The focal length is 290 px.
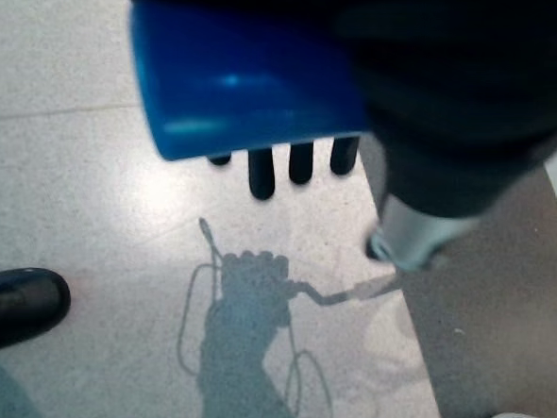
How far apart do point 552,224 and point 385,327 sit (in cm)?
43.5

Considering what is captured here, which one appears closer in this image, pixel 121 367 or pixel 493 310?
pixel 121 367

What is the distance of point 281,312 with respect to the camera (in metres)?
0.376

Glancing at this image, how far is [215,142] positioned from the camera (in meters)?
0.100

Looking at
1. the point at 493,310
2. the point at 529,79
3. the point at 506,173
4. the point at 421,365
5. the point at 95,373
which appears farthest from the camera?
the point at 493,310

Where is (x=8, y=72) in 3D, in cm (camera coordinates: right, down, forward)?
(-30.9, -15.6, 36.2)

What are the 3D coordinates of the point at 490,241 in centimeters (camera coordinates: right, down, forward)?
(37.2, 5.6, 50.3)

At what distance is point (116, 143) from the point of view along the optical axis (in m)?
0.372

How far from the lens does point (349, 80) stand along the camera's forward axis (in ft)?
0.340

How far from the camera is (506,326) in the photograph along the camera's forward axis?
466 millimetres

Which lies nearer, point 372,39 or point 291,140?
point 372,39

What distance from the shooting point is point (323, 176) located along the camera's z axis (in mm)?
442

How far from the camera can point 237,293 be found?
36.7cm

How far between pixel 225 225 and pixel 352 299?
0.674ft

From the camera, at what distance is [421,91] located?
3.42 inches

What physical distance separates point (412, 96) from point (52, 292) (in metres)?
0.365

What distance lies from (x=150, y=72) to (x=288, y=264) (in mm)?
330

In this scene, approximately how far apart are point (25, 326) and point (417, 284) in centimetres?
48.8

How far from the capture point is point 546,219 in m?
0.557

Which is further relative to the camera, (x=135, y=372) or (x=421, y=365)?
(x=421, y=365)

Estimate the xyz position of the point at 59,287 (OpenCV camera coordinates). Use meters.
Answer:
(-0.225, 0.081, 0.311)

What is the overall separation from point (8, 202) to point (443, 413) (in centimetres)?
61.2

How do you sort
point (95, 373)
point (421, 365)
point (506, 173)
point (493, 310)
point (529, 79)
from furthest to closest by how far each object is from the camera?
point (493, 310) > point (421, 365) > point (95, 373) > point (506, 173) > point (529, 79)
